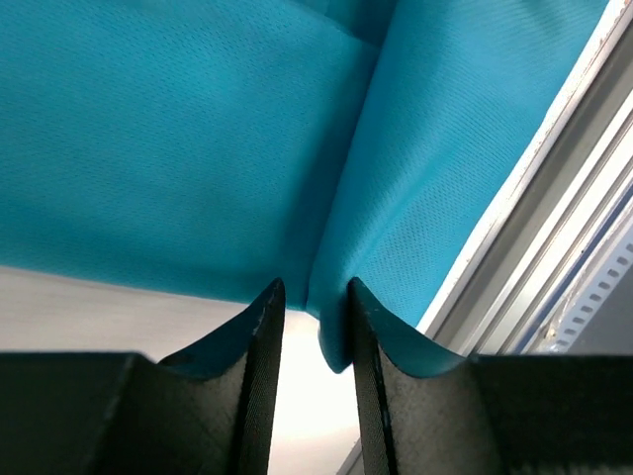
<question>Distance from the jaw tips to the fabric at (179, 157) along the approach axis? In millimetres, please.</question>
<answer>Something like 19 millimetres.</answer>
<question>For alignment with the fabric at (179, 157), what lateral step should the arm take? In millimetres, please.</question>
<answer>That's 44 millimetres left.</answer>
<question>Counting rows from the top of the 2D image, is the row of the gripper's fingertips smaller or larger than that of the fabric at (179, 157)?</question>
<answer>The row number is larger for the gripper's fingertips.</answer>
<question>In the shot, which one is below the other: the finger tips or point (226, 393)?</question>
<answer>In the shot, point (226, 393) is below the finger tips.</answer>
